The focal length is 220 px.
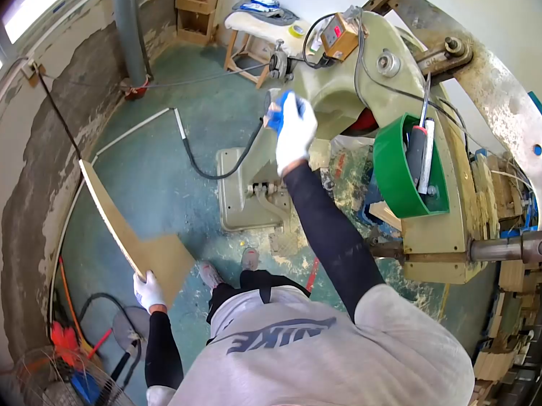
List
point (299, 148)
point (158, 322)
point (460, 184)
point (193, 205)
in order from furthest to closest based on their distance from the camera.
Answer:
point (193, 205) → point (158, 322) → point (299, 148) → point (460, 184)

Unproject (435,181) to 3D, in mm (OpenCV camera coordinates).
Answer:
(235, -33, 252)

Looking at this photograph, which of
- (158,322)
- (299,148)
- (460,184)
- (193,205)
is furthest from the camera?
(193,205)

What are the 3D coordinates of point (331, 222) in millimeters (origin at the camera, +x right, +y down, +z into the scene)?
(100, 32, 354)

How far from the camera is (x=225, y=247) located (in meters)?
1.406

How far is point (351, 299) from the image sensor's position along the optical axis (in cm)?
32.2

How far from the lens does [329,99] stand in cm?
49.5

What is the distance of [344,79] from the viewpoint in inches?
16.13

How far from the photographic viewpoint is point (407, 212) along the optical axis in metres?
0.247

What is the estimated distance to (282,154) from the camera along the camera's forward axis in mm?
375

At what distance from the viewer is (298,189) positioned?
1.225 ft

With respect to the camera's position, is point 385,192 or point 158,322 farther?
point 158,322

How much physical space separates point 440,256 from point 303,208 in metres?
0.245

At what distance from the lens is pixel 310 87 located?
0.536 m

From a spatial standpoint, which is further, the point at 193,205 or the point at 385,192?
the point at 193,205

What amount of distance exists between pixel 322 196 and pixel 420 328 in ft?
0.837

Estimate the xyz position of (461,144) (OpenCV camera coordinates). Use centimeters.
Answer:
(31.1, -10.1, 25.2)

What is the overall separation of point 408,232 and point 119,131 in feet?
5.720

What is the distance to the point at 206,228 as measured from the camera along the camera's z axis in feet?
4.445

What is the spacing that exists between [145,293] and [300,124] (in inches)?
22.03

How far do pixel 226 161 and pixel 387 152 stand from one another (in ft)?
3.991

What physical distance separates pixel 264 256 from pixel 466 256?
1318mm
